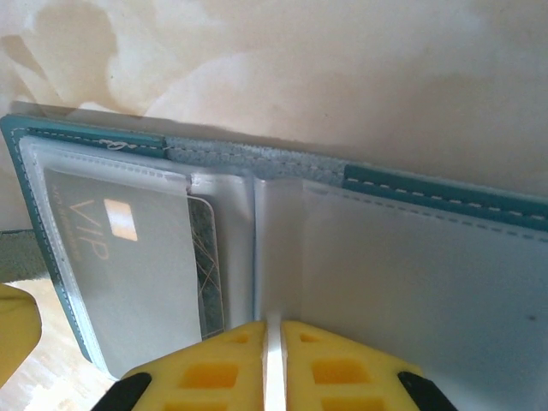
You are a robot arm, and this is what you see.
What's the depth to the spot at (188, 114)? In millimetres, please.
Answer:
78
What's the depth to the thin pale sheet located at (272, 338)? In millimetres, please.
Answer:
91
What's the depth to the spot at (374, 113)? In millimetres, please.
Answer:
63
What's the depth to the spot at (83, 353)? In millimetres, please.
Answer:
141
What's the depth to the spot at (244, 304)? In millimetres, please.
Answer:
87
